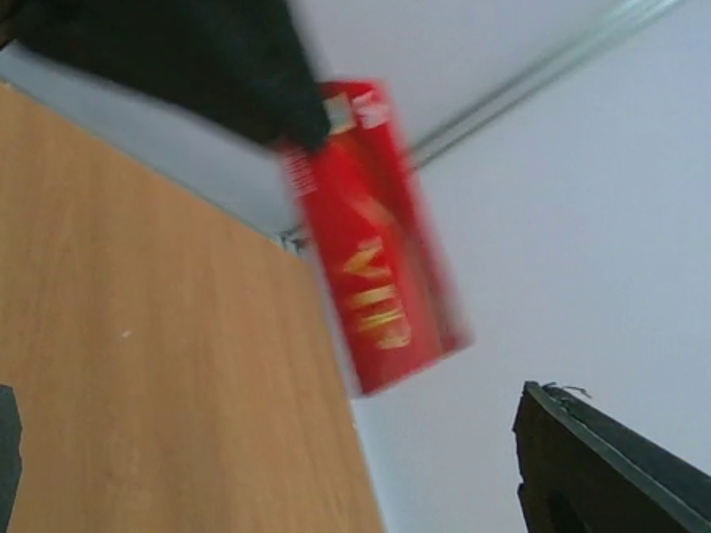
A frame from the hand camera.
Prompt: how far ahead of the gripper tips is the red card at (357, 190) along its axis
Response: 7.9 centimeters

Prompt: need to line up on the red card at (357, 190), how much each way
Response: 2.4 centimeters right, 0.2 centimeters up

